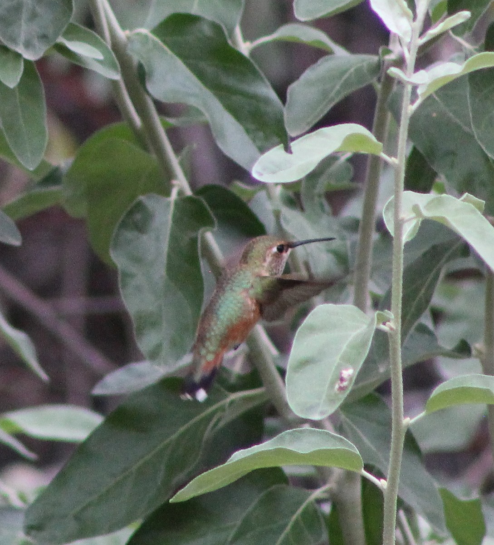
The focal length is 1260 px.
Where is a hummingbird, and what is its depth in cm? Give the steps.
Location: (245, 305)
Edges: (183, 397), (319, 238)
Apparent span = sqrt((319 - 183)^2 + (397 - 238)^2) = 209 px
Actual span: about 8.4 cm
Depth = focal length * actual span / apparent span = 1260 * 8.4 / 209 = 50.6 cm
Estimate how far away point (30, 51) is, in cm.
42.3
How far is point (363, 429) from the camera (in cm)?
48.2
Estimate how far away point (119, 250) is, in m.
0.455
